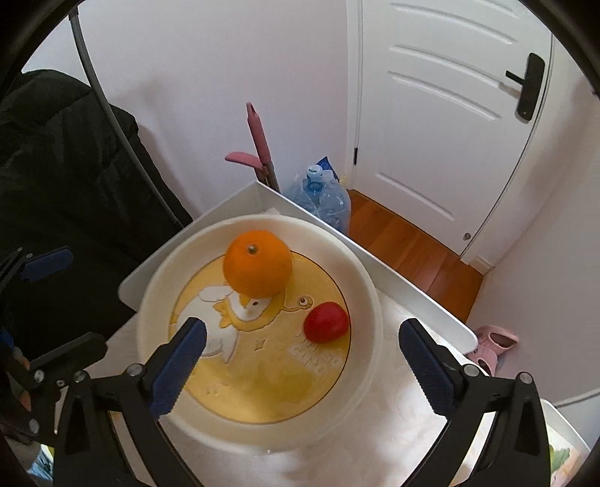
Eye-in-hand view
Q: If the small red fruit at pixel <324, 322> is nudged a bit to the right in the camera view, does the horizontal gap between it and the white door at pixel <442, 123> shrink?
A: yes
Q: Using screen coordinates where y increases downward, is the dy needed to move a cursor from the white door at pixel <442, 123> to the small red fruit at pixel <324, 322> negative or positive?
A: positive
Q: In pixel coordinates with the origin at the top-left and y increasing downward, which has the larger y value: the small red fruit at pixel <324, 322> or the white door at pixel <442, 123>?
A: the small red fruit
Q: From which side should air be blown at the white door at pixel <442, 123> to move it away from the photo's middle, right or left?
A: left
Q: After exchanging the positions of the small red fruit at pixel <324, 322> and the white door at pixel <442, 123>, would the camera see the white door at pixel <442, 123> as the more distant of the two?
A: no
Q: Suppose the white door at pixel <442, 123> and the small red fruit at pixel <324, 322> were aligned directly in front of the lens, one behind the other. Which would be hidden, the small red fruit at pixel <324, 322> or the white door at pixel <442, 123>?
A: the white door
